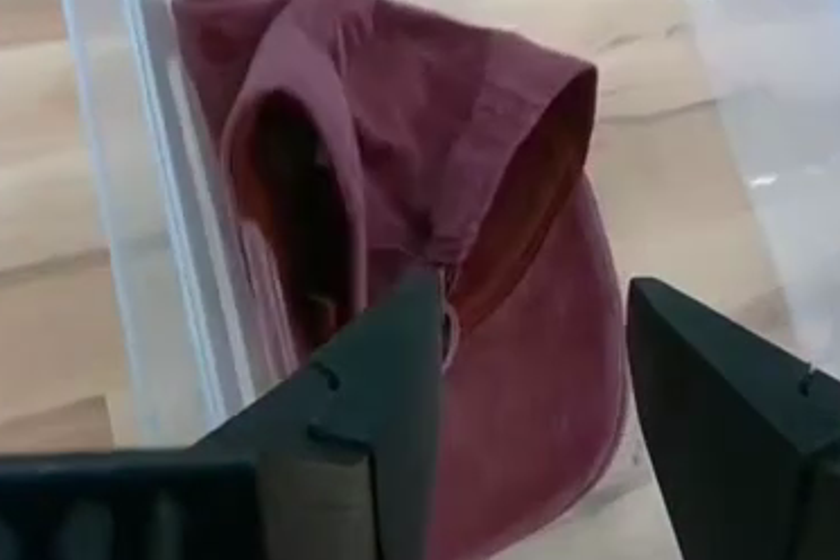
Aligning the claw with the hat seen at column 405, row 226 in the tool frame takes 3 centimetres left and 3 centimetres down.
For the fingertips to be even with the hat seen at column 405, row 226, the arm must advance 10 centimetres.
